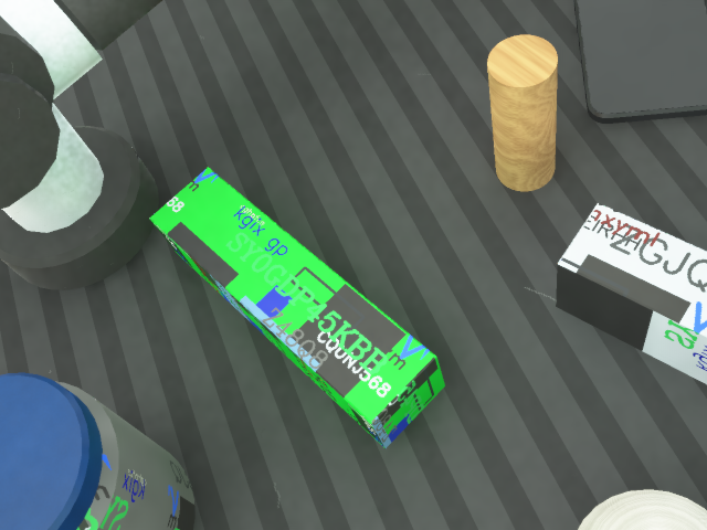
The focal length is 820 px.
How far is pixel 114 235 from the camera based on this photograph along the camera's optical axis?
46.4cm

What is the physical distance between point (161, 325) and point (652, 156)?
0.952 ft

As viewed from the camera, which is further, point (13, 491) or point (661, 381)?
point (661, 381)

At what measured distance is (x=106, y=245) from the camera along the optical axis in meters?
0.464

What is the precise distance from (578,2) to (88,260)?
0.333 metres

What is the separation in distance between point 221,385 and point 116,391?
60mm

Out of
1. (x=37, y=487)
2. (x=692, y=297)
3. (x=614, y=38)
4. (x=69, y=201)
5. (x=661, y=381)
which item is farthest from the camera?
(x=614, y=38)

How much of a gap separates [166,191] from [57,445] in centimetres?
22.6

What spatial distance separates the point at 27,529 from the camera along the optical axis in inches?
11.88

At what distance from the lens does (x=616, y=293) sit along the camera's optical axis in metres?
0.369

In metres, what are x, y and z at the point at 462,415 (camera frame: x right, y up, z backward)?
(0.054, -0.074, -0.404)

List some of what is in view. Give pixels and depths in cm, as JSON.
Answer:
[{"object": "box", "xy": [302, 306], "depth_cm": 40.6}, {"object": "cylinder", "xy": [524, 110], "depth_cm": 39.9}]

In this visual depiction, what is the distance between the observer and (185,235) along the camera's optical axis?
44.1 cm

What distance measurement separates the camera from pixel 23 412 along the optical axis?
326 mm

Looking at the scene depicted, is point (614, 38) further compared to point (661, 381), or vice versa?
point (614, 38)

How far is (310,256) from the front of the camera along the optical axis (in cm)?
41.9

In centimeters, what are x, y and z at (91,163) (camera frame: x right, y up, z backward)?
(-14.8, 5.7, -46.6)

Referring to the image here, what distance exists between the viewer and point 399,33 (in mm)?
536
